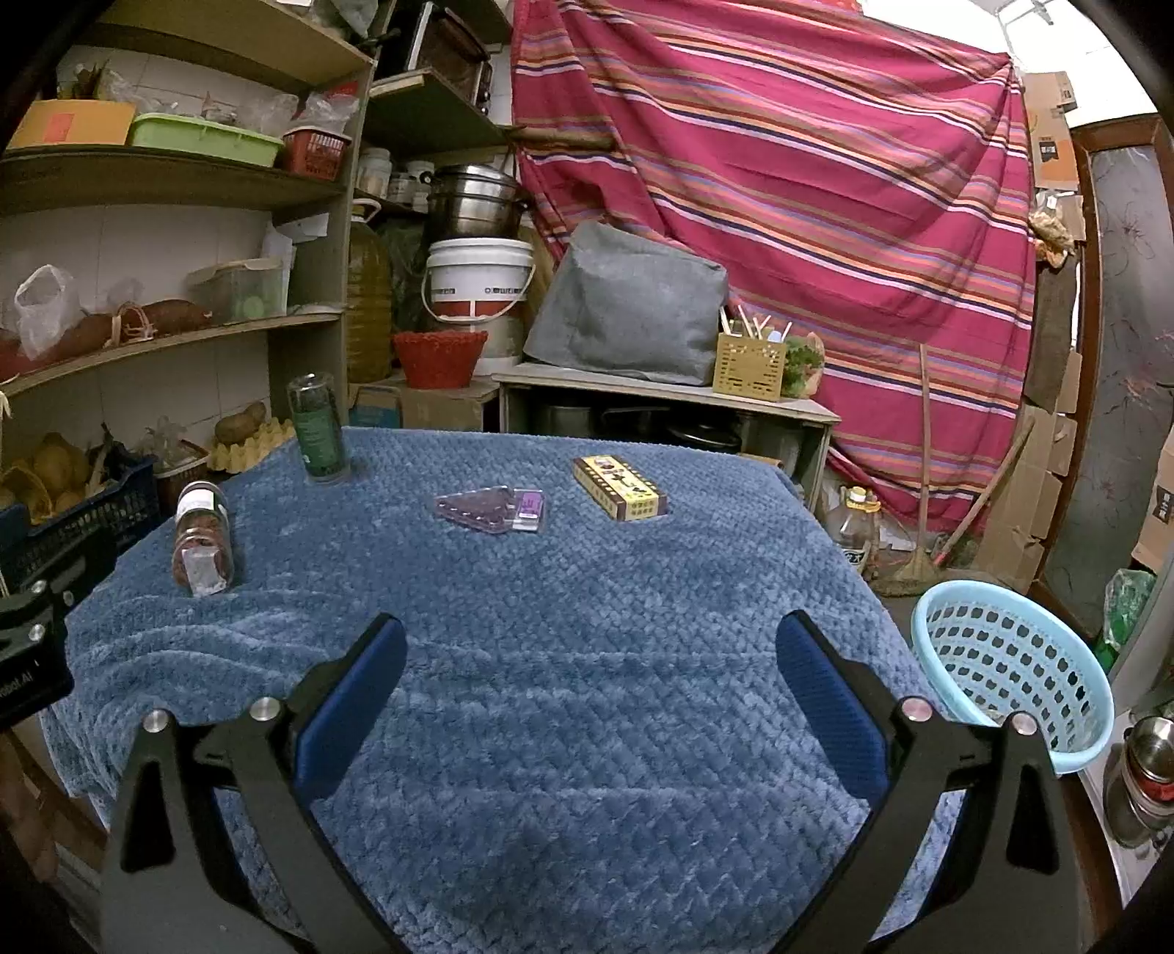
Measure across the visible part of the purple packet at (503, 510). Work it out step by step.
Actual size ≈ 10.6 cm
Opposite edges: (436, 510), (544, 510)
Size in pixels = 544 - 436 = 108 px
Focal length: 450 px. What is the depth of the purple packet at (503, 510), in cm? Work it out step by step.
Depth = focal length · actual size / size in pixels = 450 · 10.6 / 108 = 44.2 cm
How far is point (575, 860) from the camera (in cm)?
13.5
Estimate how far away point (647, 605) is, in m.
0.31
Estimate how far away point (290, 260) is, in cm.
73.7
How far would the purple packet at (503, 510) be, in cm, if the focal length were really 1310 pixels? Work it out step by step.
Depth = focal length · actual size / size in pixels = 1310 · 10.6 / 108 = 128.6 cm
